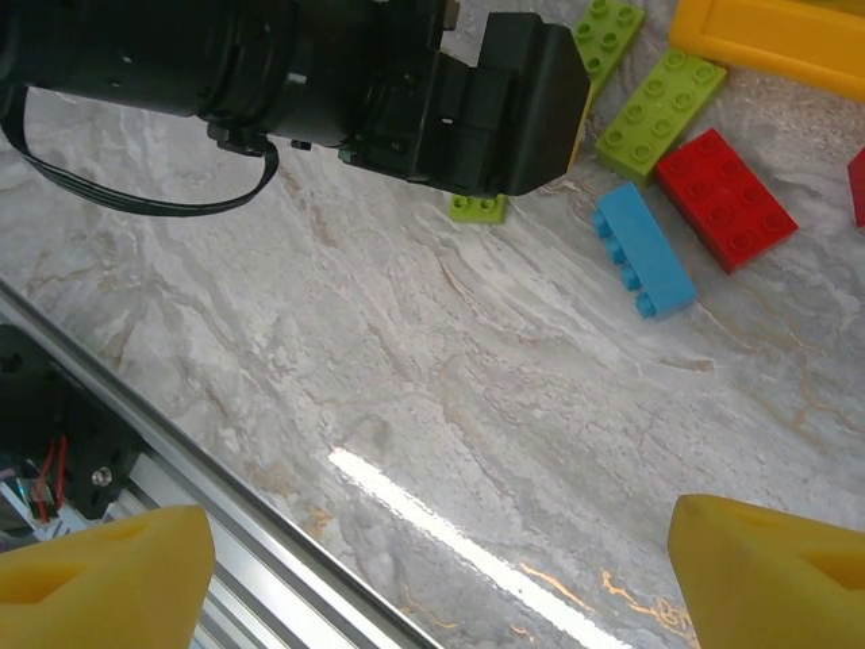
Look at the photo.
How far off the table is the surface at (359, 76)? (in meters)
around 0.146 meters
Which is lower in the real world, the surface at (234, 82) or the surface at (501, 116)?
the surface at (501, 116)
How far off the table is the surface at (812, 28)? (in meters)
around 0.042 meters
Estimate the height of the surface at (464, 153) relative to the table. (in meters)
around 0.121 meters
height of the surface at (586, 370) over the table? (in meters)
around 0.000 meters
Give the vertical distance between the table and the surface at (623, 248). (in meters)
around 0.031 meters
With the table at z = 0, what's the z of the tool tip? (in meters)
around 0.198 meters
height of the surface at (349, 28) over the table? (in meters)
around 0.156 meters
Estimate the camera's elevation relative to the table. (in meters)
around 0.290 meters
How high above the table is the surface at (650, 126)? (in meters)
around 0.019 meters
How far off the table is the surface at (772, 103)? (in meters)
around 0.000 meters
